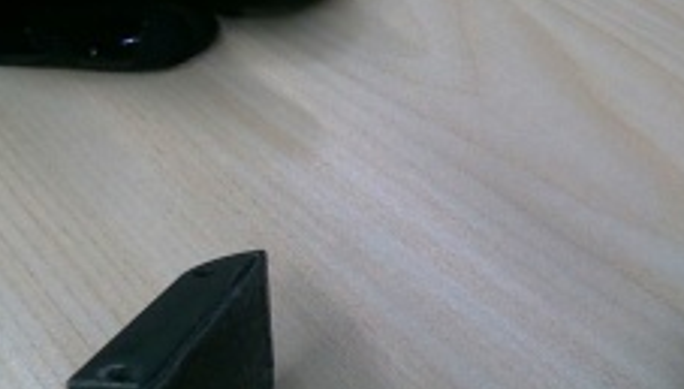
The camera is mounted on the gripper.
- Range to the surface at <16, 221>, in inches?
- 5.2 in
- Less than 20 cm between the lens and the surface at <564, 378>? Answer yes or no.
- Yes
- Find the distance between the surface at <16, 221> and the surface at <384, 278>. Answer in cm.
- 7.0 cm
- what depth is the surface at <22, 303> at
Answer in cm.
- 12.1 cm
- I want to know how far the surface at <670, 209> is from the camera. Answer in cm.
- 11.4 cm
